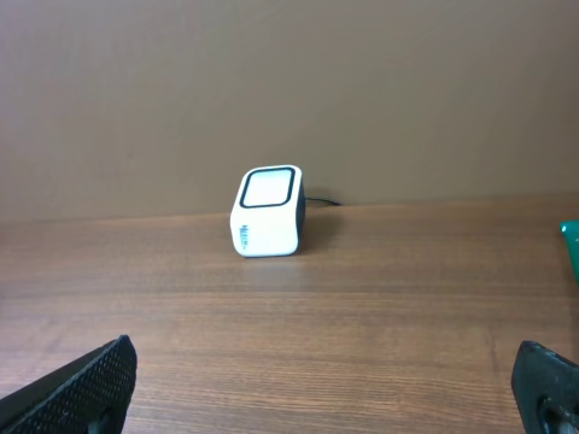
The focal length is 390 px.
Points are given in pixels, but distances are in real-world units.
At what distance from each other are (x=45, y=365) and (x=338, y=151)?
44.9 cm

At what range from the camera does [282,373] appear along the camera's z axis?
13.46 inches

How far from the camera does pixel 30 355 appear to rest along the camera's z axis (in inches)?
17.01

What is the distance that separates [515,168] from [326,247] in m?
0.306

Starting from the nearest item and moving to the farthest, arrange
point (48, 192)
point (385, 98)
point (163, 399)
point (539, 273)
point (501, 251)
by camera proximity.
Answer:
point (163, 399)
point (539, 273)
point (501, 251)
point (385, 98)
point (48, 192)

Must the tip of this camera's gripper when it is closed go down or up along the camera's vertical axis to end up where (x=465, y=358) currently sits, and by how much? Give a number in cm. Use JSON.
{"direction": "down", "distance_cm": 8.4}

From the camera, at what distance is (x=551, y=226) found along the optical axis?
0.469 metres

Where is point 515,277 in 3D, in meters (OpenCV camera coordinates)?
(0.240, 0.065, 0.394)

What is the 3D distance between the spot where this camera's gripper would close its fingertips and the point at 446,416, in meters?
0.234

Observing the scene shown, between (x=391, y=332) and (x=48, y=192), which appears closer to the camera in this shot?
(x=391, y=332)

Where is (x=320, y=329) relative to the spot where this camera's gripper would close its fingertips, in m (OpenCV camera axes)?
(0.022, 0.076, 0.287)

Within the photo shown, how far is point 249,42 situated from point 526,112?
15.77 inches

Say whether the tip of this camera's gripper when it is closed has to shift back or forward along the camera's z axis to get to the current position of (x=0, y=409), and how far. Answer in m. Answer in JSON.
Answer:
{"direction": "back", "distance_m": 0.029}

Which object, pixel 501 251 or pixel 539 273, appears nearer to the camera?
pixel 539 273

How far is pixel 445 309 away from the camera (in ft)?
1.226

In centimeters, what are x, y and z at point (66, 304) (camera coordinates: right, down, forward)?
(-27.7, 11.0, 51.4)

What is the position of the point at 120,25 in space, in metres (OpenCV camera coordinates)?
(-0.247, -0.281, 0.594)

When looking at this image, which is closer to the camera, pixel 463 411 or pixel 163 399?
pixel 463 411

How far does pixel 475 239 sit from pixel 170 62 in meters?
0.504

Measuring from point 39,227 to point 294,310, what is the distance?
24.11 inches

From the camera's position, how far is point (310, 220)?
60.7 cm

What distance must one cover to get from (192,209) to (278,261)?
0.263 m

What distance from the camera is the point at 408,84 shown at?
1.749ft

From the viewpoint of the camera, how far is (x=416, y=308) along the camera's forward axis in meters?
0.382

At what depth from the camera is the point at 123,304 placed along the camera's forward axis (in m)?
0.490

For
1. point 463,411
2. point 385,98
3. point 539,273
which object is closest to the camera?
point 463,411

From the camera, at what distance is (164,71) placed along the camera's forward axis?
610 mm
